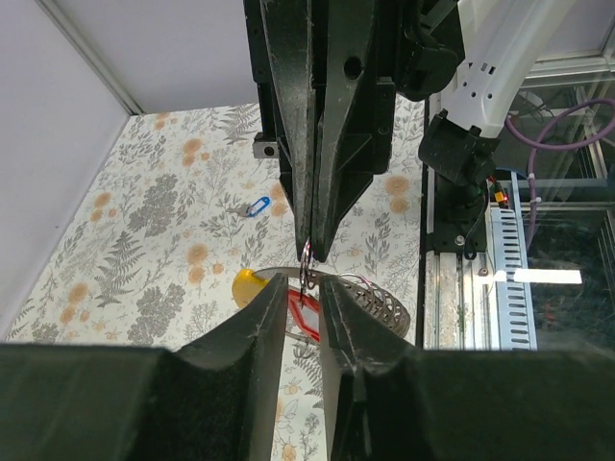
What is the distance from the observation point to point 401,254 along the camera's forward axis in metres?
0.546

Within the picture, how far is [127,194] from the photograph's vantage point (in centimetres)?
77.7

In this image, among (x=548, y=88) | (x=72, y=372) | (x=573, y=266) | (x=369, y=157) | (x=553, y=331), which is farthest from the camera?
(x=548, y=88)

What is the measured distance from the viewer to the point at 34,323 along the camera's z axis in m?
0.662

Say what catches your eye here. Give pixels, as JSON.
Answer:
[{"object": "red-tagged key", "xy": [306, 315]}, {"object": "thin grey metal keyring", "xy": [306, 264]}, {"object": "yellow-tagged key", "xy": [247, 284]}]

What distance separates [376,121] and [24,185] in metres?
0.786

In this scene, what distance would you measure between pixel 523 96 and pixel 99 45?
881 mm

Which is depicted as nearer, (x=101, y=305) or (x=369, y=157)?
(x=369, y=157)

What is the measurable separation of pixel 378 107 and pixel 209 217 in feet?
1.771

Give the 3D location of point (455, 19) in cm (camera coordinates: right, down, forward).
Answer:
(10.7, -15.8, 27.0)

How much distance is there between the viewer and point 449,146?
45.3cm

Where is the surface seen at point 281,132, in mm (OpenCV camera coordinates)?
(-15, -54, 196)

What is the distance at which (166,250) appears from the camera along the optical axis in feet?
2.189

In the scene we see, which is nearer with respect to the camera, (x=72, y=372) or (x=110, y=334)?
(x=72, y=372)

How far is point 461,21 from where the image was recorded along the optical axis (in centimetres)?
28.1

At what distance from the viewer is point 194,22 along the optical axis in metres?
0.738

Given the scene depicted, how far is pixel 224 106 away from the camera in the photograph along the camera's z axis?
2.991 feet

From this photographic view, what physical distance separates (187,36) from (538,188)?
2.352ft
